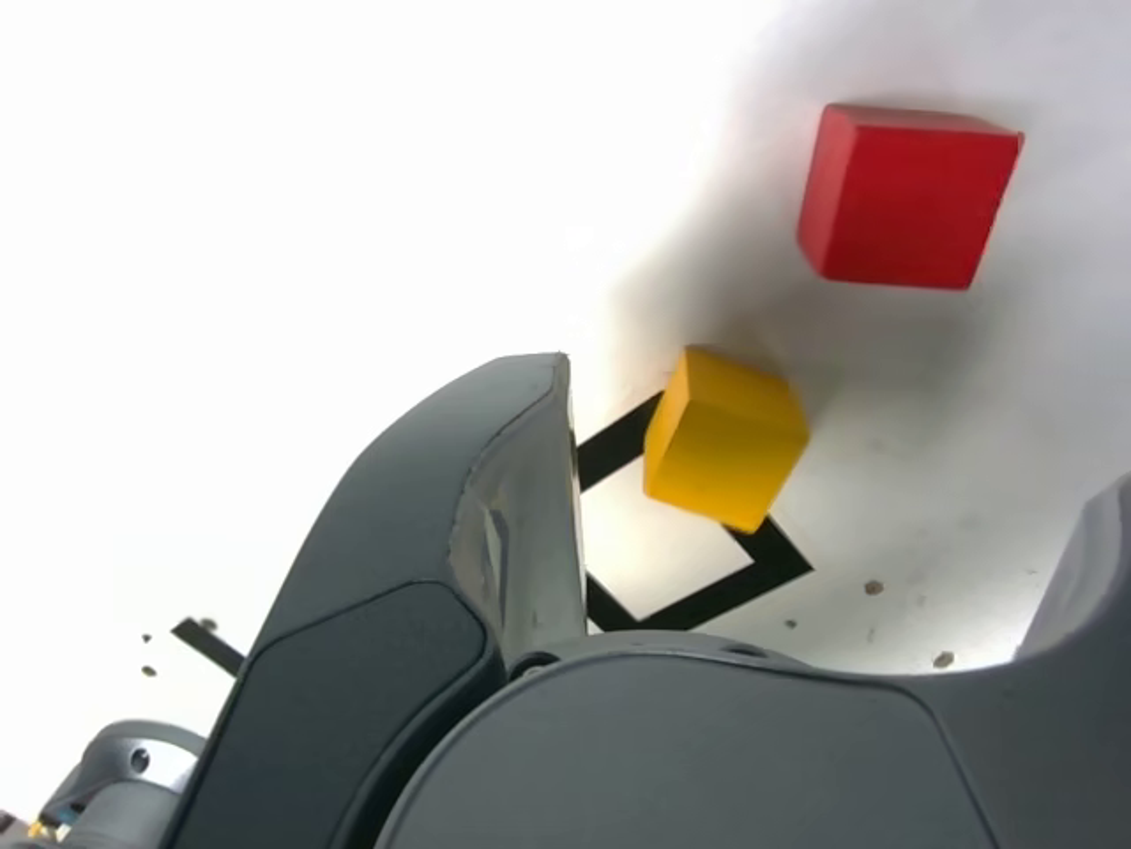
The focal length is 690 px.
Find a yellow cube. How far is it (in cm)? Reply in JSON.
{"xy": [728, 434], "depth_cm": 21.4}
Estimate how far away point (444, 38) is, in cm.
20.3
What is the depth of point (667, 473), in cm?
22.5
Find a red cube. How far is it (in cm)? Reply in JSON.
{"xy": [905, 190], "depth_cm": 17.3}
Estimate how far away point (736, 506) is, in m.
0.23
